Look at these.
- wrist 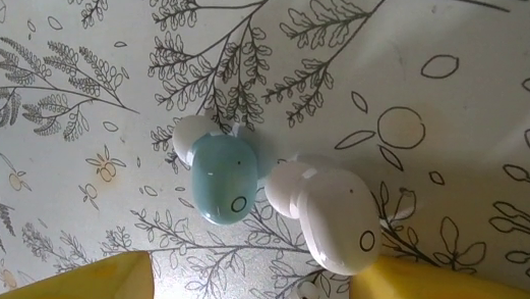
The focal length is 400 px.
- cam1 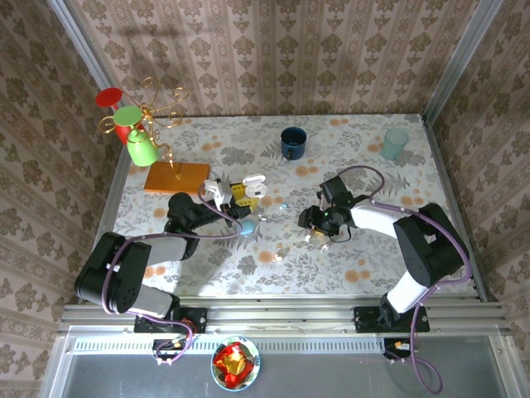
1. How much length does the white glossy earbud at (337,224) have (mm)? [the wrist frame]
about 26 millimetres
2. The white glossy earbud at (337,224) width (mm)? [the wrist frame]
about 16 millimetres
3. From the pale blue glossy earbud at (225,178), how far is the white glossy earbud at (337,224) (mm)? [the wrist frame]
about 27 millimetres
